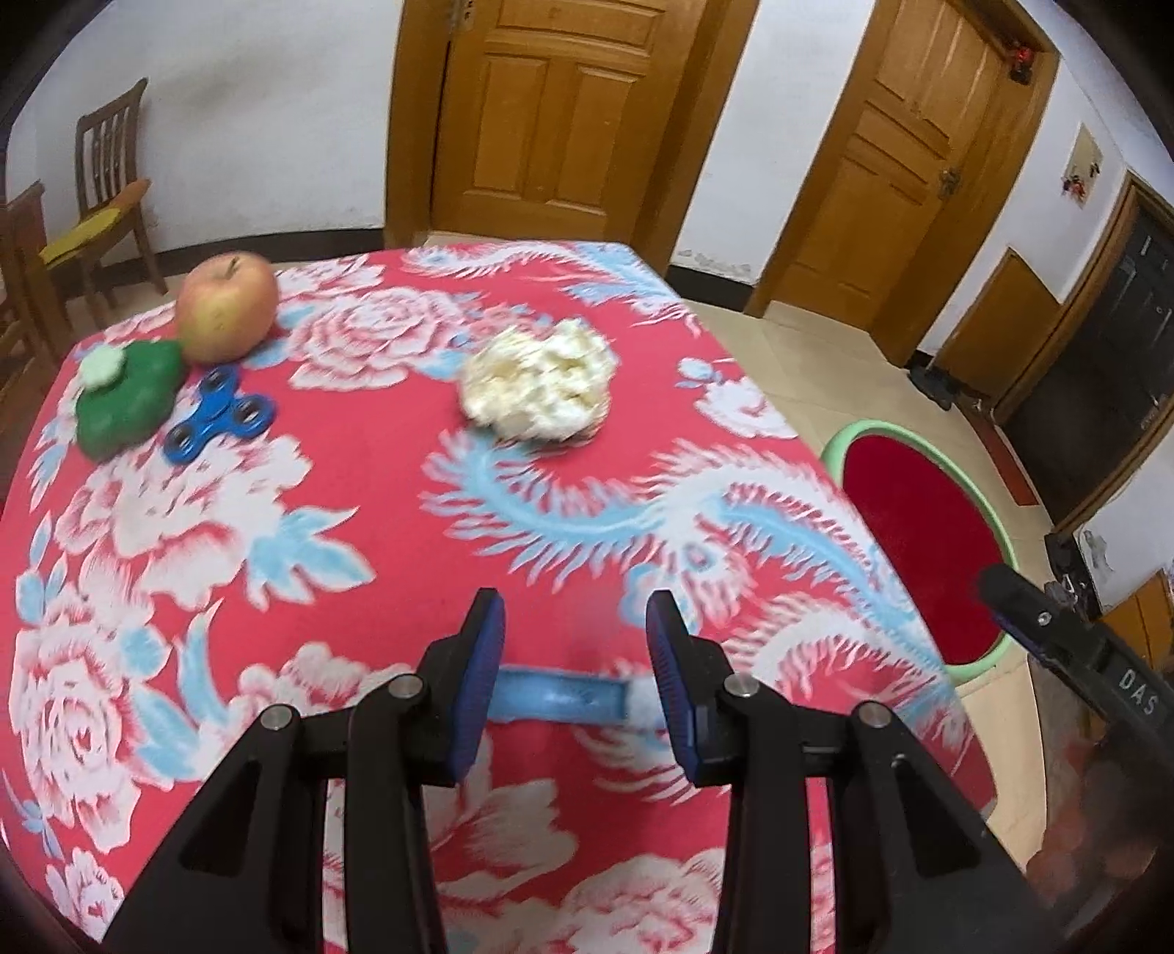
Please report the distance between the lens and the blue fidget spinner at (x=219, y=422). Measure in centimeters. approximately 18.0 cm
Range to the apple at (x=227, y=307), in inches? approximately 6.9 in
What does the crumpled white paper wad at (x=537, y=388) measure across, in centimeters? approximately 7.1 cm
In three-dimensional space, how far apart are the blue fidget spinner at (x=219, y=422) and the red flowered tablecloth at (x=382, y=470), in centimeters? approximately 10.4 cm
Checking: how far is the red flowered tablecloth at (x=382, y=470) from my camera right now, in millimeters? approximately 194 mm
